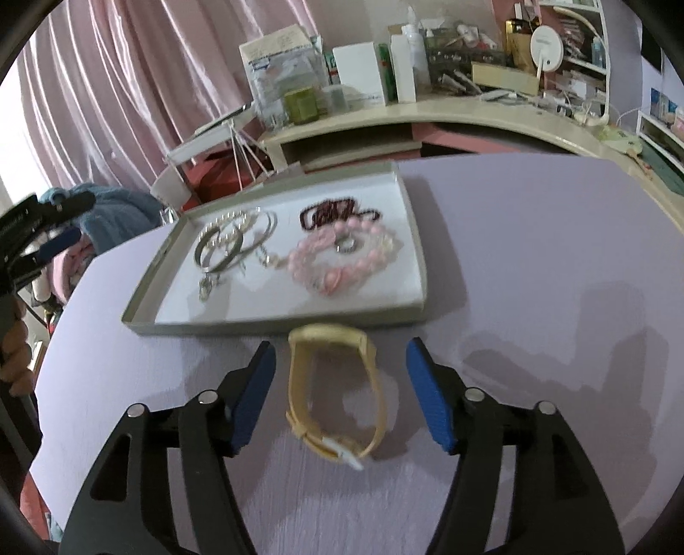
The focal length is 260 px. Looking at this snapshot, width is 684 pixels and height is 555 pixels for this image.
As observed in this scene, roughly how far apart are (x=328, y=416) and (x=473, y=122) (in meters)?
0.610

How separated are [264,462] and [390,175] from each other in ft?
0.950

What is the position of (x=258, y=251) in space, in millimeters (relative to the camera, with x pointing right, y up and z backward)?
(-85, 27, -260)

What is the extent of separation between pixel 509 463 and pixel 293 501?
12.2cm

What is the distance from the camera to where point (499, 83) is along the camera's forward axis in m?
0.519

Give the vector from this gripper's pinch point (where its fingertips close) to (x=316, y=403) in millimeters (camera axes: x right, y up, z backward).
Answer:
(-16, -40, -19)

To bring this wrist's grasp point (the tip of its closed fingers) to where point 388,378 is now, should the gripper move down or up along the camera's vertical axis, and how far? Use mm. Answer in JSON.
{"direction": "down", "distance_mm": 24}

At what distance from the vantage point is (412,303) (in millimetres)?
146

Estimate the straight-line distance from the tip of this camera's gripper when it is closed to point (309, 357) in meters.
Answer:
0.035

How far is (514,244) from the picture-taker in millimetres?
188

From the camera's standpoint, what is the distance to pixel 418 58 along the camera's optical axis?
0.584m

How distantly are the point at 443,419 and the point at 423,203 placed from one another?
0.732 ft

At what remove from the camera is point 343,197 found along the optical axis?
282 millimetres

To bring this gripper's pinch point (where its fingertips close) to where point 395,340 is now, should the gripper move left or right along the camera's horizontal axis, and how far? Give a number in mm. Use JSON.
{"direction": "right", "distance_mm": 33}

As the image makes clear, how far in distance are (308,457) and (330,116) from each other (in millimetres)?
708

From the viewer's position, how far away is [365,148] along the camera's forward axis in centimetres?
61.9

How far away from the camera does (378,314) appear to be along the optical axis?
156 mm

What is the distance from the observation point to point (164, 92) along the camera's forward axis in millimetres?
628

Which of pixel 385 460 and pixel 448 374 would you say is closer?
pixel 448 374

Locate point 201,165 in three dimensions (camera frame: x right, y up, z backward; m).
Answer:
(-0.459, 0.368, -0.718)

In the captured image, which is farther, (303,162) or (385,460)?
(303,162)

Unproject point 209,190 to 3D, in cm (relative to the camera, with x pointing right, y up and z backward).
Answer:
(-36.5, 24.2, -63.8)

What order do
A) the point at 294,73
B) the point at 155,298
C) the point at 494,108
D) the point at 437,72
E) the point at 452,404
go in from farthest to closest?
the point at 437,72 → the point at 294,73 → the point at 494,108 → the point at 155,298 → the point at 452,404

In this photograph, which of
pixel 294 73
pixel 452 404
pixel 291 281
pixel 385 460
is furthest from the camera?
pixel 294 73

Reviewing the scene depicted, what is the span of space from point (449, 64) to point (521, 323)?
0.878m

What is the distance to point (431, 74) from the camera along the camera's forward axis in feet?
2.048

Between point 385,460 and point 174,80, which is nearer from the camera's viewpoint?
point 385,460
